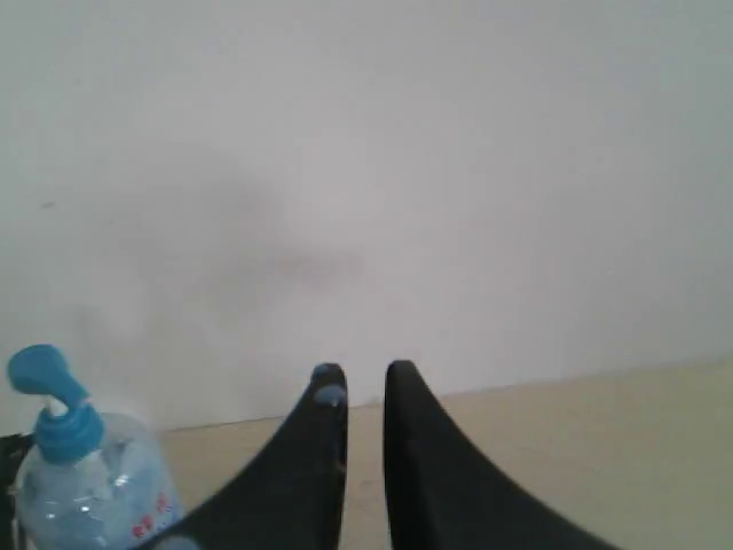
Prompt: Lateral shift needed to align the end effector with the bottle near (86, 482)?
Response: 0.151 metres to the left

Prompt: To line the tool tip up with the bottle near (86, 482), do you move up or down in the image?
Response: Down

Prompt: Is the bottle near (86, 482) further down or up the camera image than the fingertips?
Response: Down

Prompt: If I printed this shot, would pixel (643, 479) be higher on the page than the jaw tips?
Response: No

